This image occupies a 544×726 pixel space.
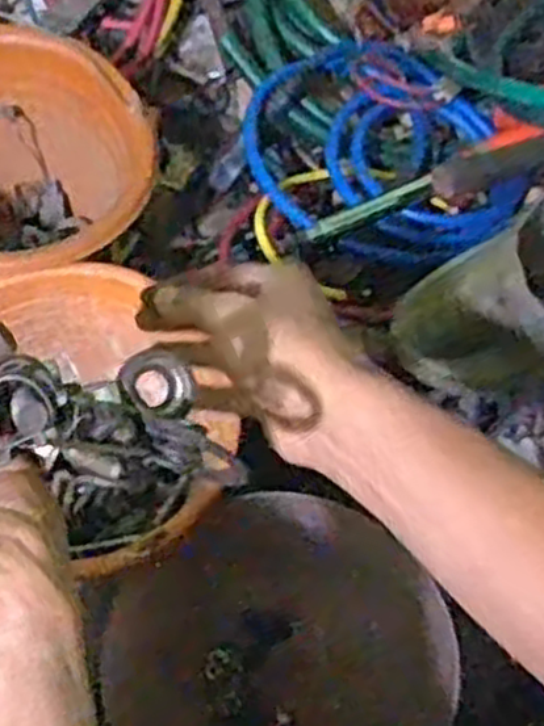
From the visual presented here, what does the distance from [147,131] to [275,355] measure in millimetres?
437

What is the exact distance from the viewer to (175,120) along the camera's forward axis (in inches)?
39.91

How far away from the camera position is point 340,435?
1.431ft

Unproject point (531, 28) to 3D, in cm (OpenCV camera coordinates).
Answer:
(24.7, -31.8, 98.6)

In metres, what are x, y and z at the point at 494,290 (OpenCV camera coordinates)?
(0.139, -0.044, 0.631)

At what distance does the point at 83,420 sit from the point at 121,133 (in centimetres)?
55.8

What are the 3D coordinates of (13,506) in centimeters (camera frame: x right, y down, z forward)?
(-8.2, 4.6, 30.5)

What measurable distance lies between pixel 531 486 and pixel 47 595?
21.1 cm

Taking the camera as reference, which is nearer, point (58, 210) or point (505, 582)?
point (505, 582)

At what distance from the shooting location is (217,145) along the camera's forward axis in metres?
1.00

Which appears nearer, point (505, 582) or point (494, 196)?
point (505, 582)

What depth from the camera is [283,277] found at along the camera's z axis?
492 mm

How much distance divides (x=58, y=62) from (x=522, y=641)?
0.64 m

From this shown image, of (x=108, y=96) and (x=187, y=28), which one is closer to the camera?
(x=108, y=96)

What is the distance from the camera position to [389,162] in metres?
0.93

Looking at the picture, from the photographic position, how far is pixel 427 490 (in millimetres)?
419

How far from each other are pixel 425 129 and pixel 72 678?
28.19 inches

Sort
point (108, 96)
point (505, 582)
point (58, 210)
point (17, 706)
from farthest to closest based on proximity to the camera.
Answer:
point (58, 210), point (108, 96), point (505, 582), point (17, 706)

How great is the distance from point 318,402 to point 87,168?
540 mm

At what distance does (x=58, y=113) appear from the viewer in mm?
885

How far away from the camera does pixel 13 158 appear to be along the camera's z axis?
913mm

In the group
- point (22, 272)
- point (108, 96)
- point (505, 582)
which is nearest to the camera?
point (505, 582)

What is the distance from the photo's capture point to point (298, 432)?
45.0 cm
